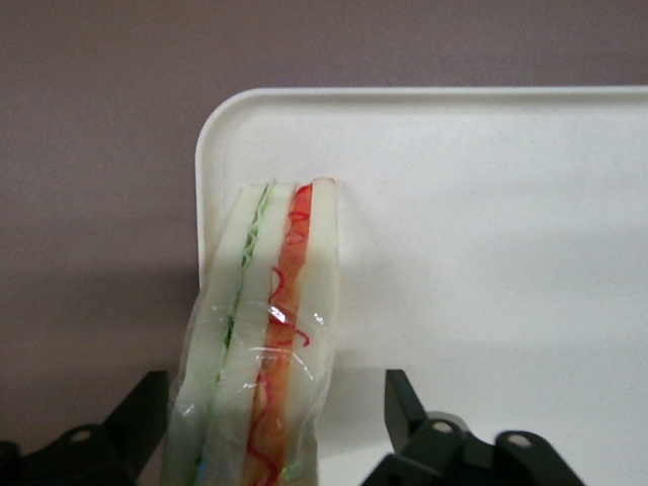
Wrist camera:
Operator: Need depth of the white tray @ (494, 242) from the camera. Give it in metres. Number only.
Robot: 0.201
